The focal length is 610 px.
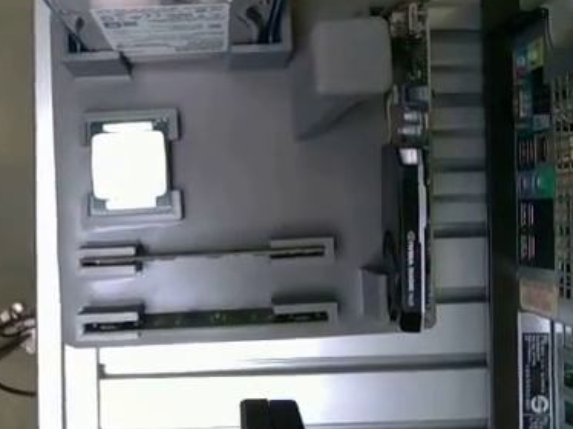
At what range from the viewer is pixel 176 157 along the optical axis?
0.35 metres

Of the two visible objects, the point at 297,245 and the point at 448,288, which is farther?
the point at 448,288

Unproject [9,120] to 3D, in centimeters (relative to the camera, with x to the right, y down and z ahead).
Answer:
(-56.5, -19.2, 117.1)

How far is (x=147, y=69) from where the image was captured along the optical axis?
0.35 m

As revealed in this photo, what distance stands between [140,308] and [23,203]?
3.115ft

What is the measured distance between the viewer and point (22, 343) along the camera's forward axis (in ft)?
2.56

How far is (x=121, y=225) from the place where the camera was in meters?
0.34

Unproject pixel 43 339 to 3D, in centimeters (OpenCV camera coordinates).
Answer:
(-14.5, 7.5, 35.0)

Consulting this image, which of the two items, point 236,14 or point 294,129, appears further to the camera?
point 294,129

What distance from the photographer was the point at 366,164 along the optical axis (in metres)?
0.36

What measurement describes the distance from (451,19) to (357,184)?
118 millimetres

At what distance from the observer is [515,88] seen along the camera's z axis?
0.36 metres

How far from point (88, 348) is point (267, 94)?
7.25 inches

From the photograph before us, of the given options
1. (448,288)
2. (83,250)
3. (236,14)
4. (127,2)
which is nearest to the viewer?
(127,2)

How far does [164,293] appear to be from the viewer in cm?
35.1

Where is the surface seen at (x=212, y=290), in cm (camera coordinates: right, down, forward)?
(-4.4, 4.4, 35.4)

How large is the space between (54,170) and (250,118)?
0.12 m

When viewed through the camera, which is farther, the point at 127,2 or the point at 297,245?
the point at 297,245

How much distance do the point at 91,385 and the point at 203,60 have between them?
206 mm

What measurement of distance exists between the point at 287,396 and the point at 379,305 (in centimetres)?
8.5

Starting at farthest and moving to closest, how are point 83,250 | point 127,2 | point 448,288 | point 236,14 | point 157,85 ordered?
point 448,288, point 157,85, point 83,250, point 236,14, point 127,2

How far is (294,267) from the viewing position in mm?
358

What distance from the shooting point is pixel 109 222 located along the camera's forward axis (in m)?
0.34
